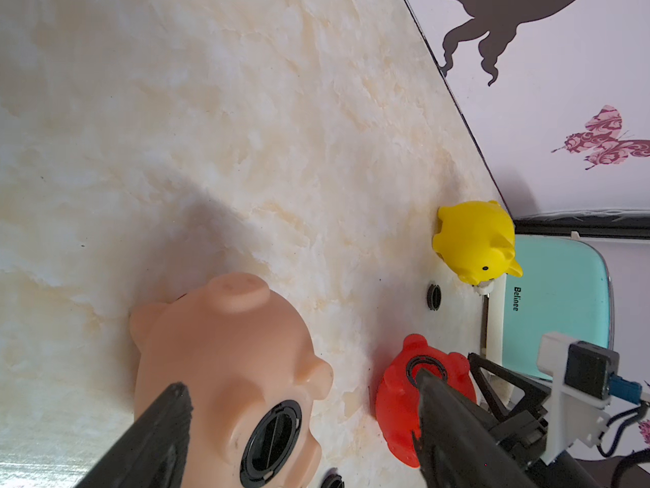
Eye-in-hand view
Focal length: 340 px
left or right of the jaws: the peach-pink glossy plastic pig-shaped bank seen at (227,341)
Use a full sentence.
From the hand's current position, the peach-pink glossy plastic pig-shaped bank is to the left.
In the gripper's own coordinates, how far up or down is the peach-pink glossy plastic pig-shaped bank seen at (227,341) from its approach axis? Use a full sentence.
The gripper's vertical error to the peach-pink glossy plastic pig-shaped bank seen at (227,341), expressed in its own frame, is 1.7 inches down.
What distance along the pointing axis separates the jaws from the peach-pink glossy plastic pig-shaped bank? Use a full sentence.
The gripper's remaining advance to be level with the peach-pink glossy plastic pig-shaped bank is 2.4 inches.
